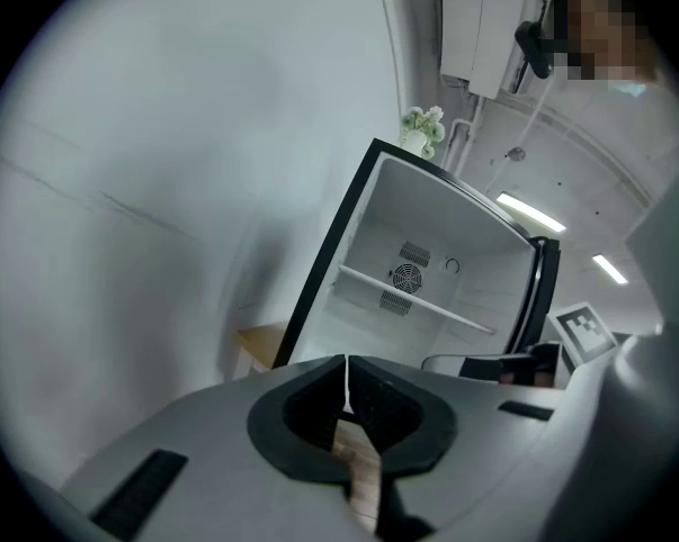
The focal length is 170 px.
[request] What's the difference between how far the surface at 204,357 is and how far the surface at 448,209 is from the camera in cm? Roughly is fine.
[reply] 6
[request] What's the difference between how far the surface at 319,118 is and how far the surface at 231,188 is from the camera in cm? Roughly is fine.
[reply] 9
[request] How far is the surface at 328,323 from where the picture was taken in cm? Roughly is fine.
[reply] 44
[request] the camera and the surface at 257,237 less than 70cm apart?
[reply] yep
[request] How far from the camera would you say the surface at 298,161 is in cm? Roughly is fine.
[reply] 40
[request] If I drew a straight line from the surface at 319,118 to the surface at 328,323, how long would it be in cm? Roughly is fine.
[reply] 57
